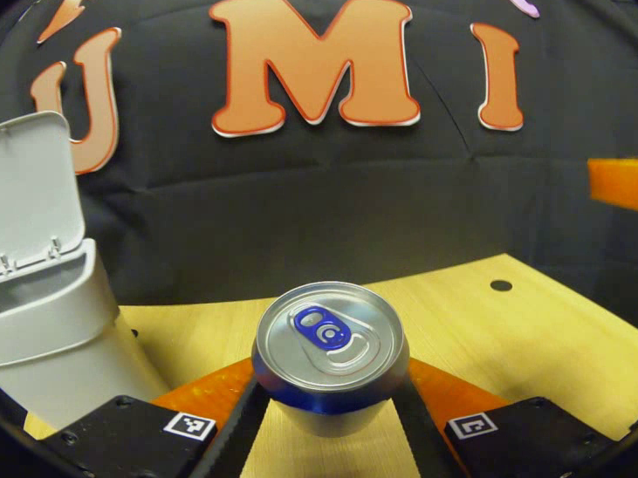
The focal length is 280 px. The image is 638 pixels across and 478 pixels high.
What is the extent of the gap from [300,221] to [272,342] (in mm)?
452

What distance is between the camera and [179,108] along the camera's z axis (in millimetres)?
392

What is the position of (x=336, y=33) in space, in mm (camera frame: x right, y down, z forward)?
(28, -397, 354)

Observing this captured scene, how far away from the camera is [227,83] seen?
0.38m

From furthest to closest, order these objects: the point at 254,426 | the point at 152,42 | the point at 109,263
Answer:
the point at 109,263 > the point at 152,42 > the point at 254,426

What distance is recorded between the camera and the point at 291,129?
44.3 cm

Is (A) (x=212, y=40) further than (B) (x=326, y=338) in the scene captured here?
Yes

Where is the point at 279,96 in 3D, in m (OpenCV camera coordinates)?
(-0.067, -0.270, 0.408)

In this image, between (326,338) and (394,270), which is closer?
(326,338)

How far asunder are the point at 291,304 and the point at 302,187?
16.67 inches

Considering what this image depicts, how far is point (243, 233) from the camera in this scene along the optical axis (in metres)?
0.53

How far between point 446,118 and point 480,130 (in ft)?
0.34

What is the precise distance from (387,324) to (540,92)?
2.665 feet

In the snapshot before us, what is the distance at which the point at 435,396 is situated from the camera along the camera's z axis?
0.295 feet

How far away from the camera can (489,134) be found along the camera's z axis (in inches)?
19.84

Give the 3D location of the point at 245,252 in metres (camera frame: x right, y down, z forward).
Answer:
(-0.148, 0.032, 0.548)

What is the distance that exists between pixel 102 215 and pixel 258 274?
38.0 cm

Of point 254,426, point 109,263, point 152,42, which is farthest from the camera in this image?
point 109,263

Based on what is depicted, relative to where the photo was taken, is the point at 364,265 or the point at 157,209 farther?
the point at 364,265

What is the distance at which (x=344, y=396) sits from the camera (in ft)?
0.26

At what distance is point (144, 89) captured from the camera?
36.0 centimetres

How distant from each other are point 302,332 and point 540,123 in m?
0.82

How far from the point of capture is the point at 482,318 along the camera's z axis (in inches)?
18.39
